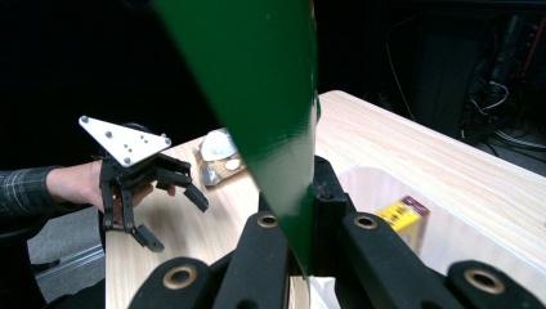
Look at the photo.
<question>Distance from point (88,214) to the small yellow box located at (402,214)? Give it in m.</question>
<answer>Looks like 1.595 meters.</answer>
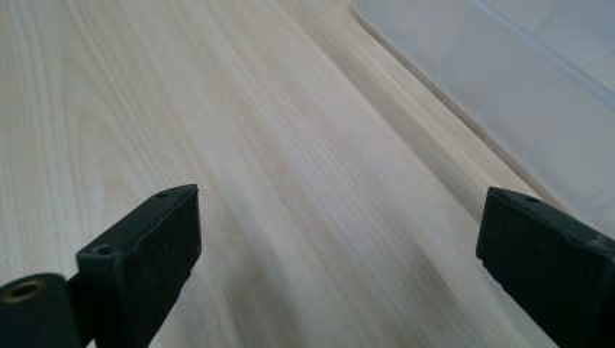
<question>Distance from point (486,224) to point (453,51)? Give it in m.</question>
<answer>Looks like 0.078 meters.</answer>
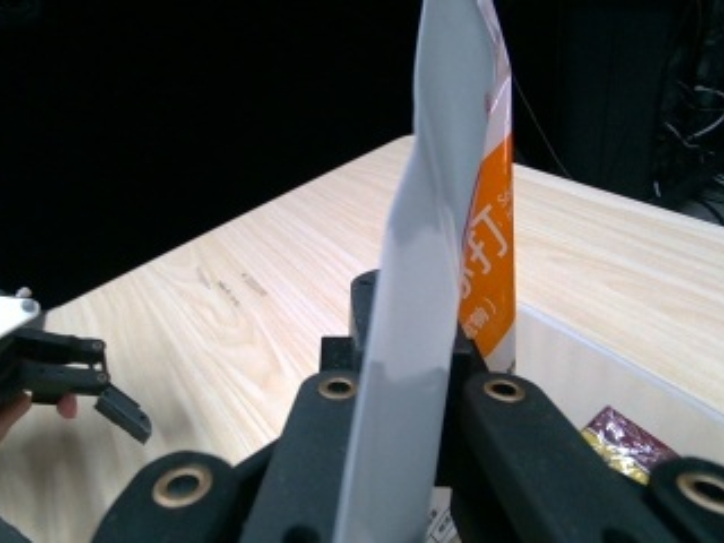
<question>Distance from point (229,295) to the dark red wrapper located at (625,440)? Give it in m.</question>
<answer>Looks like 0.378 meters.</answer>
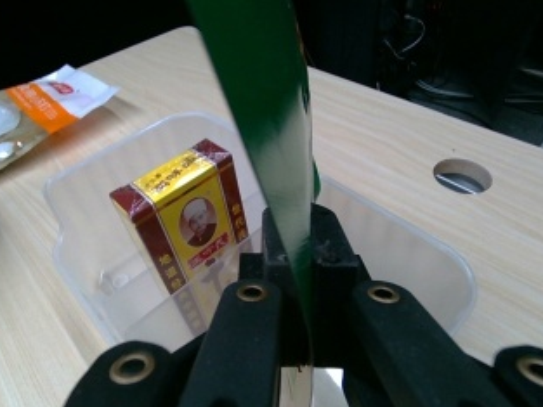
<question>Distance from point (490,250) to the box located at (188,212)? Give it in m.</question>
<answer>Looks like 0.236 meters.</answer>
